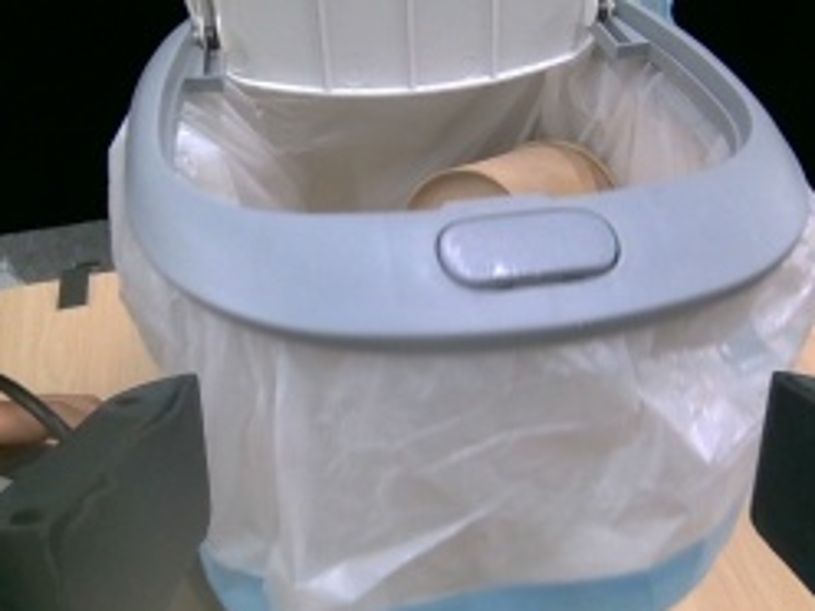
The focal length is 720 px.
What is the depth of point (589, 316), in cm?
15.1
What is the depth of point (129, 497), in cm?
6.8
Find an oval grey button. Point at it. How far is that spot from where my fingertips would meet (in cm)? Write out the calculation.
Where the fingertips would meet: at (475, 408), depth ≈ 11.2 cm
Oval grey button: at (530, 248), depth ≈ 15.7 cm
Forward = object depth - fingertip depth = 15.7 - 11.2 = 4.5 cm
Right of the fingertips ≈ 1.6 cm
Down from the fingertips ≈ -3.3 cm
Total distance = sqrt(forward^2 + right^2 + down^2) = sqrt(4.5^2 + 1.6^2 + (-3.3)^2) = 5.8 cm
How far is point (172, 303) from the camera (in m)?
0.172
